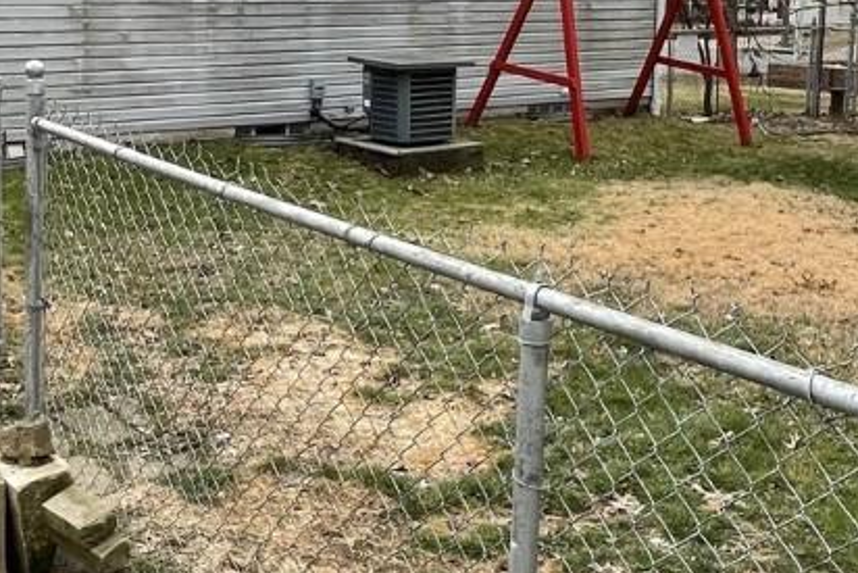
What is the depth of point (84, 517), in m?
2.854
